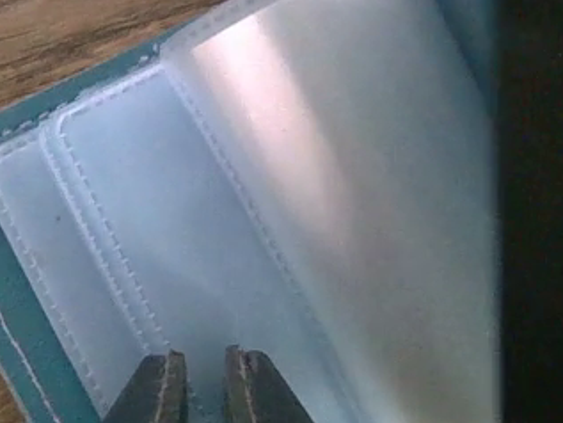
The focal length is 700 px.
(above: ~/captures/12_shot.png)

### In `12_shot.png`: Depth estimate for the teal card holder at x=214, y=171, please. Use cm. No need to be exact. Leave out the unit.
9

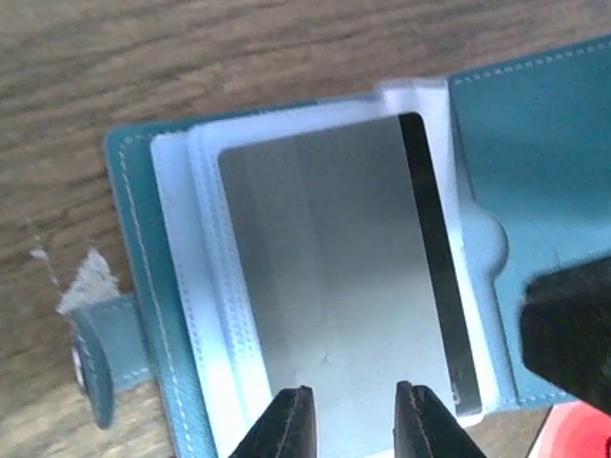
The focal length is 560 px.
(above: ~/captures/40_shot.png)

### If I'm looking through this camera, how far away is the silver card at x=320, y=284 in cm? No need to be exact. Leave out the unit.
14

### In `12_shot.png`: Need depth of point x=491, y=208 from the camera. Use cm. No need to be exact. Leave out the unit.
10

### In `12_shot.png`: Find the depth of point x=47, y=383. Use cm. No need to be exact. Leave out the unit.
9

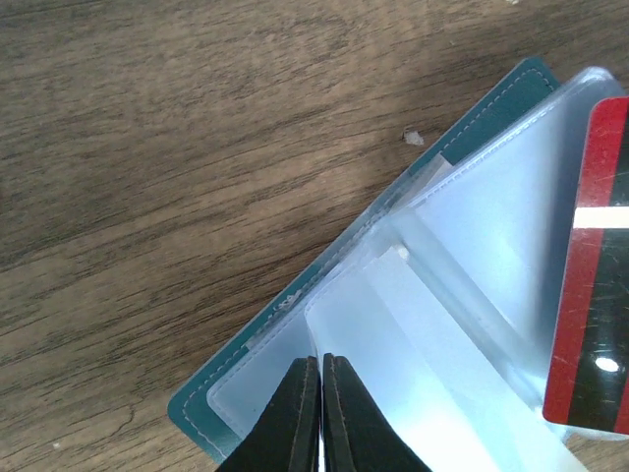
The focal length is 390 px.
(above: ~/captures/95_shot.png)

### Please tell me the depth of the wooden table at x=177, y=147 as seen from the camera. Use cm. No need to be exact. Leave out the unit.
12

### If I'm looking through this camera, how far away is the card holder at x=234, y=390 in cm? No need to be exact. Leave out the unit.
11

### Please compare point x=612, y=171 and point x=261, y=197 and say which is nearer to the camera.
point x=612, y=171

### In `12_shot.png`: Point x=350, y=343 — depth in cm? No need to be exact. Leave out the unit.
10

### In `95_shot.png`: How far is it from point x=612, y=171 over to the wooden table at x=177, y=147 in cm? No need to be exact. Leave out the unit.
11

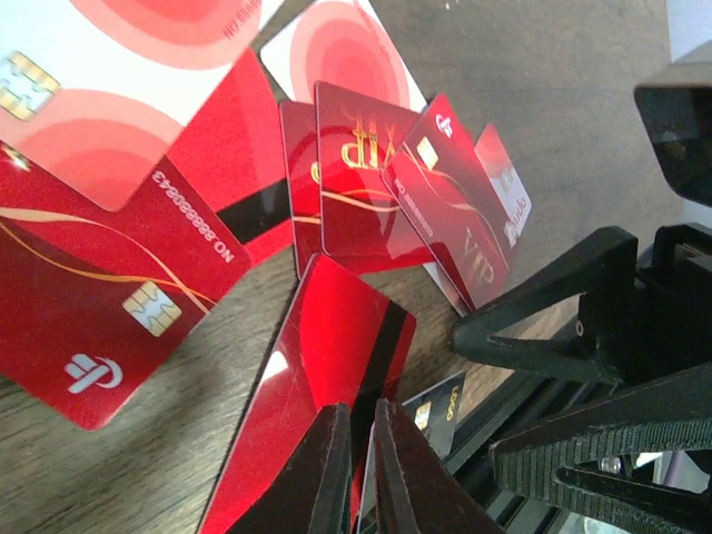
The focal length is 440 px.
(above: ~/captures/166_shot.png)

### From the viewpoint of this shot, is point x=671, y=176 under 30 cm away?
Yes.

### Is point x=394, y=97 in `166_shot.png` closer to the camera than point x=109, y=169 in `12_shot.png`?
No.

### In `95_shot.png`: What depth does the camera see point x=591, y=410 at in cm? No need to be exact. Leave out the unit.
9

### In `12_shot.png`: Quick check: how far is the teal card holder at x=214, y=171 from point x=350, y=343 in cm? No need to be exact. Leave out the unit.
3

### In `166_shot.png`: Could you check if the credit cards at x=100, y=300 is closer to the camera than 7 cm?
No.

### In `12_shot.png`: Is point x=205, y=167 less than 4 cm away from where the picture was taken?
No.

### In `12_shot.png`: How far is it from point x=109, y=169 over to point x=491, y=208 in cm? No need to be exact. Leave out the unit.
5

